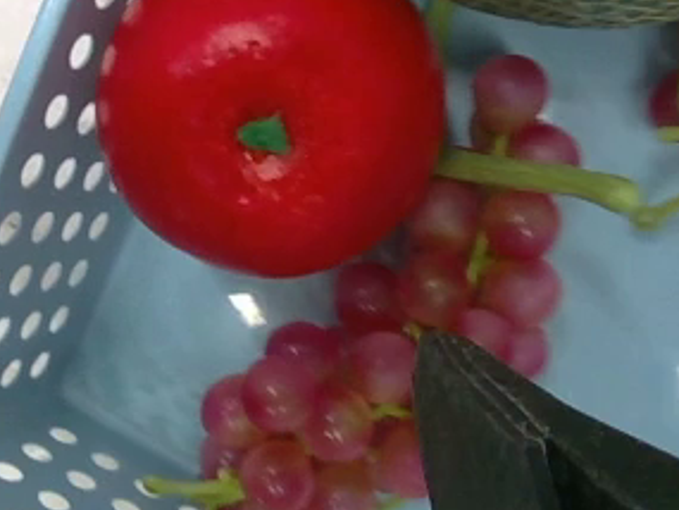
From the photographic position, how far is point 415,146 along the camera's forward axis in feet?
0.653

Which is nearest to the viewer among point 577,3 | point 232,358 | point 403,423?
point 577,3

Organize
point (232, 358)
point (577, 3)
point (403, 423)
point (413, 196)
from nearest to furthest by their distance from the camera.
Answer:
point (577, 3)
point (413, 196)
point (403, 423)
point (232, 358)

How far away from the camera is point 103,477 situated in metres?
0.252

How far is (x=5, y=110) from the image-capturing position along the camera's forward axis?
0.652 feet

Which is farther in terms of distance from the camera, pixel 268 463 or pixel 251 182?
pixel 268 463

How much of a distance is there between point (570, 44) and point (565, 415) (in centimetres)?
16.5

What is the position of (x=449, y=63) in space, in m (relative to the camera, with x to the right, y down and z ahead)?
(0.029, -0.052, 0.258)

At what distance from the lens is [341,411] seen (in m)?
0.231

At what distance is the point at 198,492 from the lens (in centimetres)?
23.8

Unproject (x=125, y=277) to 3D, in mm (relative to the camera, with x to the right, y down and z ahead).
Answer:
(-65, 7, 280)

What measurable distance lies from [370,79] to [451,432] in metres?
0.085

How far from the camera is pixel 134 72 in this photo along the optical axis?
0.195 metres

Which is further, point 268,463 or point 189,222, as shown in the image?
point 268,463

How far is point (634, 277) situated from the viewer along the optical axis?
255 millimetres

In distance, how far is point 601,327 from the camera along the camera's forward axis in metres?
0.257

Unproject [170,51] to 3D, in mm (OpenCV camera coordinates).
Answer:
(-35, -42, 191)

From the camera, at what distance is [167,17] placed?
19.4cm

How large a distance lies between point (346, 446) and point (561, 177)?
0.269 feet

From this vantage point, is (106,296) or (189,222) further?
(106,296)

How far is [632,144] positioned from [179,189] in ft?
0.404

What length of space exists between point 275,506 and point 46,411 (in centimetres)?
8.2

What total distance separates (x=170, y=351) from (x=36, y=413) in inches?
1.69
